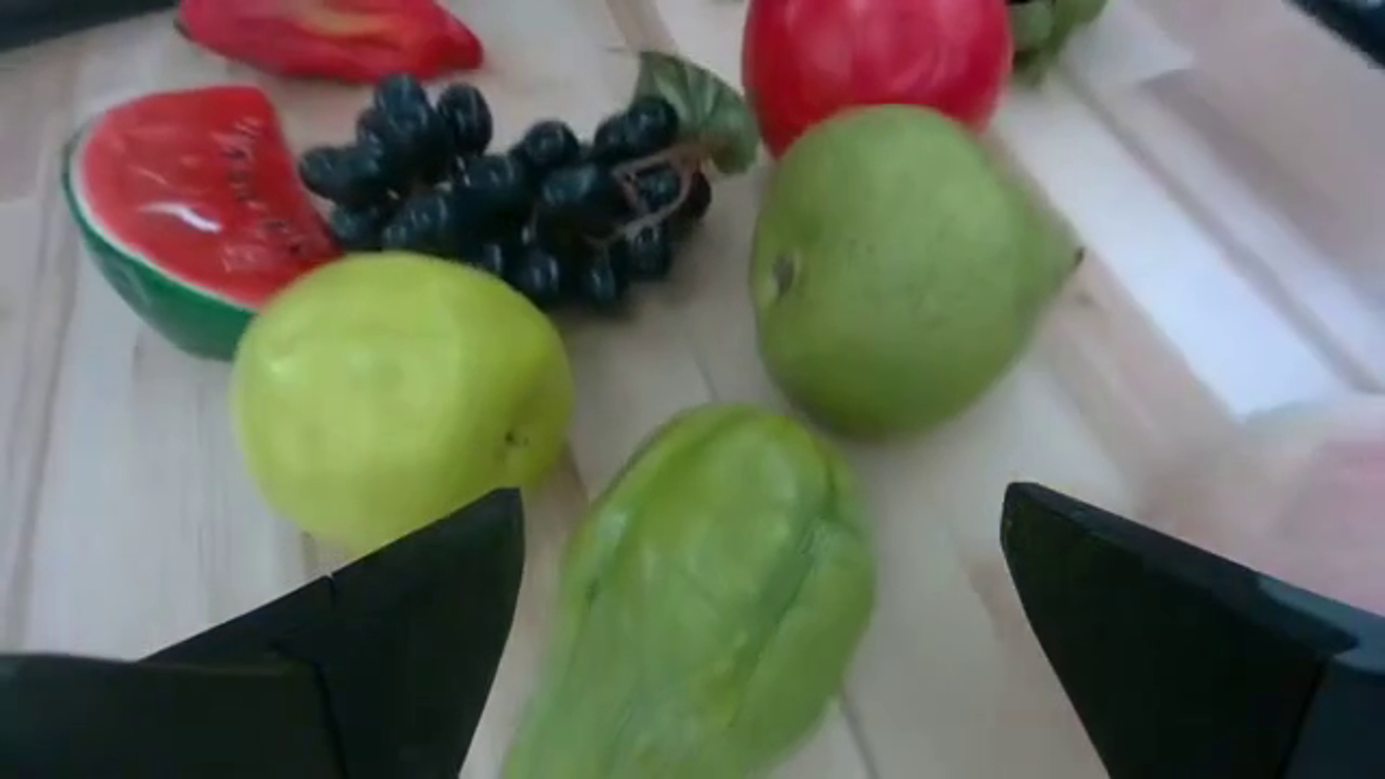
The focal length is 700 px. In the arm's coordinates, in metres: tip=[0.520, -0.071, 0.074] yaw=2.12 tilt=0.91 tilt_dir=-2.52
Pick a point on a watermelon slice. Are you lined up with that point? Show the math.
Watermelon slice: at (204, 228)
Going straight down, the gripper lands at: (766, 557)
Gap right in the picture: about -0.171 m
Gap up in the picture: about 0.120 m
Picture right, in the arm's axes = (cos(yaw), sin(yaw)) = (cos(2.12), sin(2.12)) = (-0.522, 0.853)
Picture up, in the arm's axes = (-sin(yaw), cos(yaw)) = (-0.853, -0.522)
Move = gap right * picture right + gap up * picture up = -0.171 * (-0.522, 0.853) + 0.120 * (-0.853, -0.522) = (-0.013, -0.209) m
New position = tip + move = (0.520, -0.071) + (-0.013, -0.209) = (0.507, -0.280) m
Length of the move = sqrt((-0.013)^2 + (-0.209)^2) = 0.209 m
Lined up (within 0.02 m)? 0.209 >= 0.02, so no
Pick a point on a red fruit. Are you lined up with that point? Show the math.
Red fruit: at (838, 55)
Going straight down, the gripper lands at: (766, 557)
Gap right in the picture: about 0.028 m
Gap up in the picture: about 0.141 m
Picture right, in the arm's axes = (cos(yaw), sin(yaw)) = (cos(2.12), sin(2.12)) = (-0.522, 0.853)
Picture up, in the arm's axes = (-sin(yaw), cos(yaw)) = (-0.853, -0.522)
Move = gap right * picture right + gap up * picture up = 0.028 * (-0.522, 0.853) + 0.141 * (-0.853, -0.522) = (-0.135, -0.050) m
New position = tip + move = (0.520, -0.071) + (-0.135, -0.050) = (0.385, -0.121) m
Length of the move = sqrt((-0.135)^2 + (-0.050)^2) = 0.144 m
Lined up (within 0.02 m)? 0.144 >= 0.02, so no
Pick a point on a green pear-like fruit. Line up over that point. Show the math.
Green pear-like fruit: at (916, 258)
Going straight down, the gripper lands at: (766, 557)
Gap right in the picture: about 0.035 m
Gap up in the picture: about 0.063 m
Picture right, in the arm's axes = (cos(yaw), sin(yaw)) = (cos(2.12), sin(2.12)) = (-0.522, 0.853)
Picture up, in the arm's axes = (-sin(yaw), cos(yaw)) = (-0.853, -0.522)
Move = gap right * picture right + gap up * picture up = 0.035 * (-0.522, 0.853) + 0.063 * (-0.853, -0.522) = (-0.072, -0.003) m
New position = tip + move = (0.520, -0.071) + (-0.072, -0.003) = (0.448, -0.074) m
Length of the move = sqrt((-0.072)^2 + (-0.003)^2) = 0.072 m
Lined up before the move (within 0.02 m)? 0.072 >= 0.02, so no
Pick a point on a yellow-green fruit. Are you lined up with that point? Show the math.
Yellow-green fruit: at (401, 381)
Going straight down, the gripper lands at: (766, 557)
Gap right in the picture: about -0.074 m
Gap up in the picture: about 0.040 m
Picture right, in the arm's axes = (cos(yaw), sin(yaw)) = (cos(2.12), sin(2.12)) = (-0.522, 0.853)
Picture up, in the arm's axes = (-sin(yaw), cos(yaw)) = (-0.853, -0.522)
Move = gap right * picture right + gap up * picture up = -0.074 * (-0.522, 0.853) + 0.040 * (-0.853, -0.522) = (0.005, -0.084) m
New position = tip + move = (0.520, -0.071) + (0.005, -0.084) = (0.525, -0.155) m
Length of the move = sqrt(0.005^2 + (-0.084)^2) = 0.084 m
Lined up (within 0.02 m)? 0.084 >= 0.02, so no
